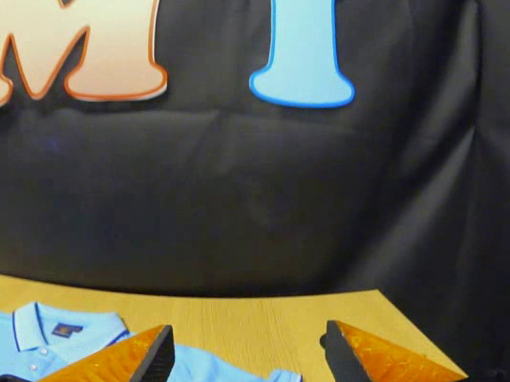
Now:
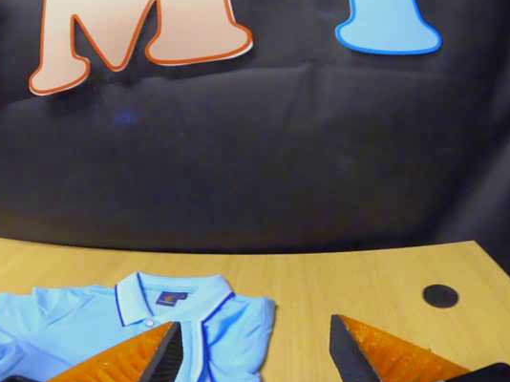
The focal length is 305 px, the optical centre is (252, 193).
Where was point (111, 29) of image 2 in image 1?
[39, 54]
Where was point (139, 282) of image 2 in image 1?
[37, 311]
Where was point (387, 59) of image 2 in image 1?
[296, 111]
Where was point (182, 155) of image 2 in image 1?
[85, 190]
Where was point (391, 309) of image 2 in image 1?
[287, 355]
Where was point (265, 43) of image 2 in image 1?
[181, 85]
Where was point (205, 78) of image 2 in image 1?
[117, 115]
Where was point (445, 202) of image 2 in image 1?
[346, 255]
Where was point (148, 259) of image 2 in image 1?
[47, 290]
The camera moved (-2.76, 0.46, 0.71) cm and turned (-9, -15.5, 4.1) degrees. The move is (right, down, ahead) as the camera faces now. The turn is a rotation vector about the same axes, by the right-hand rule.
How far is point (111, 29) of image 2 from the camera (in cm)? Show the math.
In image 1: (39, 54)
Lens distortion: too large to triangulate
Estimated depth ≈ 34.4 cm
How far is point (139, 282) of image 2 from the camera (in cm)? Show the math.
In image 1: (37, 311)
Lens distortion: too large to triangulate
Estimated depth ≈ 41.6 cm
